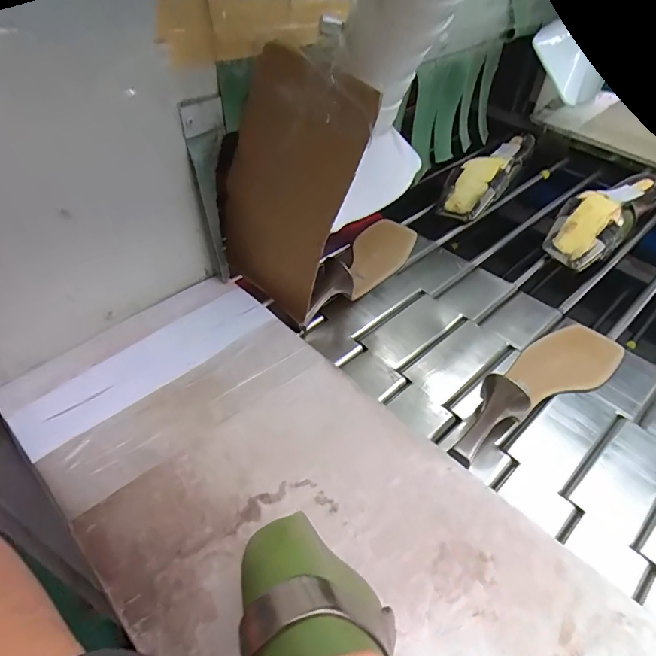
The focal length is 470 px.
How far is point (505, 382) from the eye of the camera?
431 mm

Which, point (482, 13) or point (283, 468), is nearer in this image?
point (283, 468)

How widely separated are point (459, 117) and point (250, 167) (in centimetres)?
40.3

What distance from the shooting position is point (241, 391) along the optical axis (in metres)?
0.424

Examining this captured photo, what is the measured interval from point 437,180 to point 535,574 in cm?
58.7

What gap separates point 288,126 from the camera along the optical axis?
401mm

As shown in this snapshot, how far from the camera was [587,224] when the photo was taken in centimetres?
63.6

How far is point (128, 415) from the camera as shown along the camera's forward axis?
0.403m

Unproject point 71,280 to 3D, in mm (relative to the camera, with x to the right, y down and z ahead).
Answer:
(-217, -40, 395)

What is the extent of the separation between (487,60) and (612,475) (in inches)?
22.68

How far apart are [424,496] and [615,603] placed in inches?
5.45

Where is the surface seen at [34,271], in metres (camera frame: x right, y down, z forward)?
(-0.229, -0.044, 0.367)

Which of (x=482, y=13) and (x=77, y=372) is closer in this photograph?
(x=77, y=372)

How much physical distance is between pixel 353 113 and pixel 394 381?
266 mm

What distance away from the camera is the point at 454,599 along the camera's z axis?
1.030 feet

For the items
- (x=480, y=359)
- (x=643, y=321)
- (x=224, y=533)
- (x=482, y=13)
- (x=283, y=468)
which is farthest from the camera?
(x=643, y=321)

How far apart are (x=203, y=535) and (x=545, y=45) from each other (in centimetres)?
77.5

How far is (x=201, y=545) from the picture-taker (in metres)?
0.332

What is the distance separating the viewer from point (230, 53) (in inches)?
16.56

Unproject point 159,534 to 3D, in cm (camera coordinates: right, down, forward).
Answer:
(-12.1, 14.8, 33.6)

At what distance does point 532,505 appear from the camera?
415 mm

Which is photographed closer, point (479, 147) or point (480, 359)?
point (480, 359)

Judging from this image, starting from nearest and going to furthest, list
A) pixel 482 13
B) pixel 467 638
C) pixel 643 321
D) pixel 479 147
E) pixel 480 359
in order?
pixel 467 638 → pixel 480 359 → pixel 482 13 → pixel 479 147 → pixel 643 321
